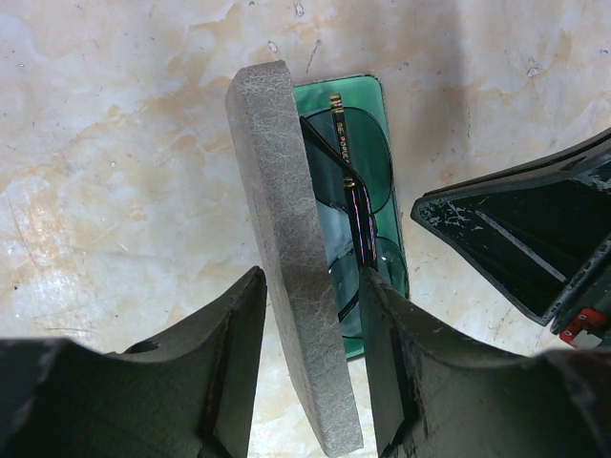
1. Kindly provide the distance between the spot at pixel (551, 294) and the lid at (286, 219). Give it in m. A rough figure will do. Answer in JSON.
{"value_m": 0.11}
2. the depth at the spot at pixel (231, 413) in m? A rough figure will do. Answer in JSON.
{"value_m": 0.09}
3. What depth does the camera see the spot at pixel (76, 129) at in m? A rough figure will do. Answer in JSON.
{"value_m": 0.18}
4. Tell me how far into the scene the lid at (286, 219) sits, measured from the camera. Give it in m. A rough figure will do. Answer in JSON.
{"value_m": 0.13}
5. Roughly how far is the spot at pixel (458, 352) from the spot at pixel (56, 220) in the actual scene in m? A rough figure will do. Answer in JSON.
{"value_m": 0.20}
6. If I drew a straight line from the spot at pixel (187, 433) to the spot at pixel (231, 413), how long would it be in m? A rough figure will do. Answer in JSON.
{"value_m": 0.03}
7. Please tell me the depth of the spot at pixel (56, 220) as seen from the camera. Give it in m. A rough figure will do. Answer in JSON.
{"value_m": 0.19}
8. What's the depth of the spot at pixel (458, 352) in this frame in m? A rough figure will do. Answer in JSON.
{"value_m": 0.07}
